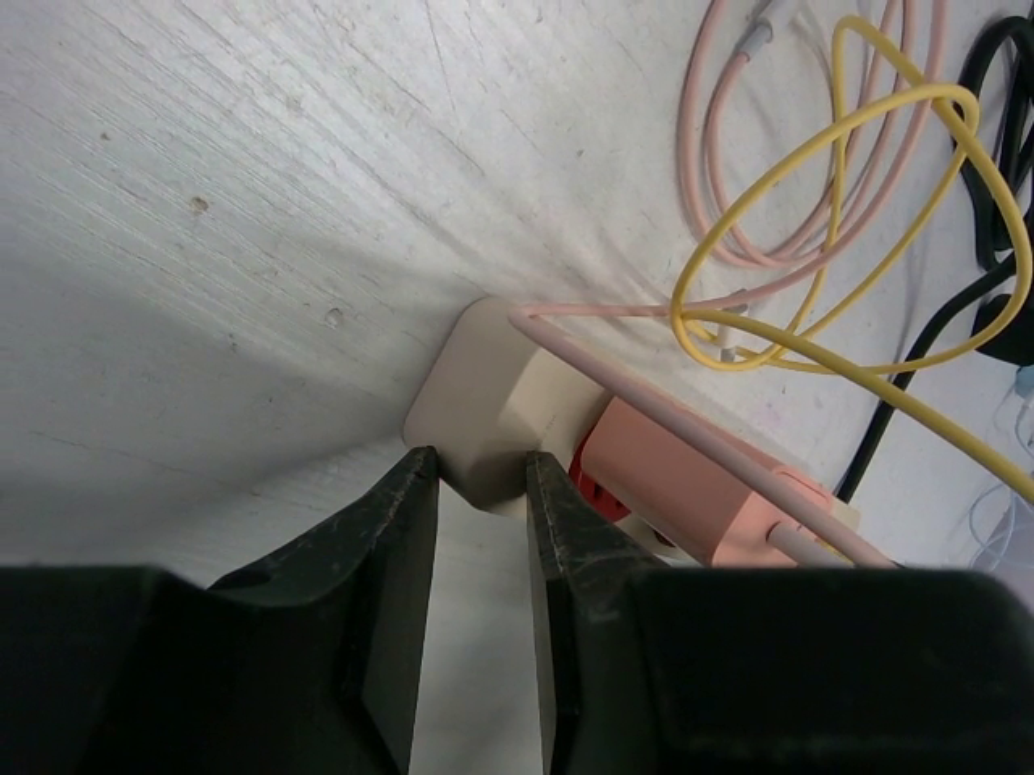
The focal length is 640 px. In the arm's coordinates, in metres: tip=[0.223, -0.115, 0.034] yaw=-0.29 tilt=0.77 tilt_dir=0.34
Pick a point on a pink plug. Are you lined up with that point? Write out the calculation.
Pink plug: at (695, 493)
Going straight down, the gripper lands at: (482, 464)
Gap right in the image ≈ 0.029 m
Gap up in the image ≈ 0.001 m
Image right, in the arm's axes = (cos(yaw), sin(yaw)) = (cos(-0.29), sin(-0.29)) = (0.958, -0.286)
Image up, in the arm's axes = (-sin(yaw), cos(yaw)) = (0.286, 0.958)
Move = gap right * image right + gap up * image up = 0.029 * (0.958, -0.286) + 0.001 * (0.286, 0.958) = (0.028, -0.007) m
Goal = tip + move = (0.223, -0.115) + (0.028, -0.007) = (0.251, -0.122) m
Distance to move = sqrt(0.028^2 + (-0.007)^2) = 0.029 m
Lined up (within 0.02 m)? 0.029 >= 0.02, so no
